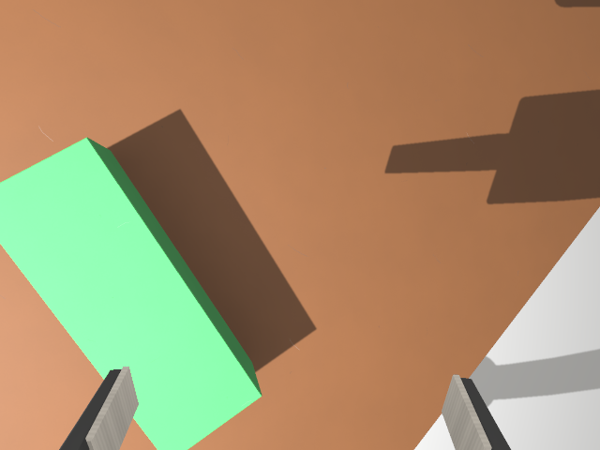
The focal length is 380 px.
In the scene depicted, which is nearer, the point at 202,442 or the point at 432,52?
the point at 202,442

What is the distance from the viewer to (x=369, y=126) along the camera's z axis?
0.255m

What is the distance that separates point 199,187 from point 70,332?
3.99 inches

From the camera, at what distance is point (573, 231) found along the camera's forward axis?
0.302 meters

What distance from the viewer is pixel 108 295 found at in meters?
0.179

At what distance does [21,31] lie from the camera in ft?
0.666

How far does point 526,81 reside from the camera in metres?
0.284

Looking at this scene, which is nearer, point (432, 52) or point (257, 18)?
point (257, 18)

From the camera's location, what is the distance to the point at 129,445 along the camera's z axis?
0.228m

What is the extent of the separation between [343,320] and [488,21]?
9.40 inches

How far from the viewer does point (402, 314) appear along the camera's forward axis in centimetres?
26.8

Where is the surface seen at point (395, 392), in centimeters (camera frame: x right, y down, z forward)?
(6.8, 12.0, 27.0)

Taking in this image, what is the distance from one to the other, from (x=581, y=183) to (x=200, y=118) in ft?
0.974

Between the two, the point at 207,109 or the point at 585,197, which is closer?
the point at 207,109

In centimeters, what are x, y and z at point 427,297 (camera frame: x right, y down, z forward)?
(9.2, 5.3, 27.2)

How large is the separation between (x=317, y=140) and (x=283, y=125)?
0.024 metres

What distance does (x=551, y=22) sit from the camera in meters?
0.287
